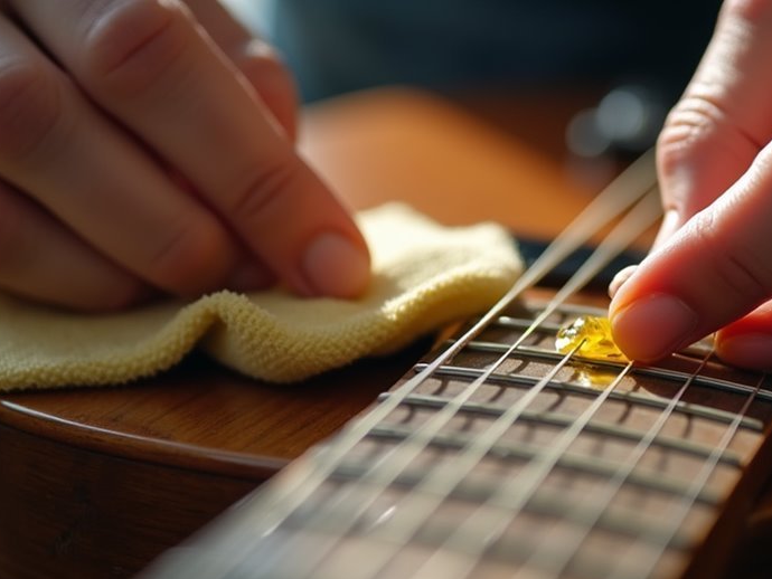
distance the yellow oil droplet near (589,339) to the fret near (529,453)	4.8 cm.
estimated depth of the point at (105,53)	30.3 cm.
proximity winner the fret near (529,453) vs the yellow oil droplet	The fret.
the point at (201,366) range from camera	30.5 cm.
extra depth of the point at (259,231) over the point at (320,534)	10.1 cm.
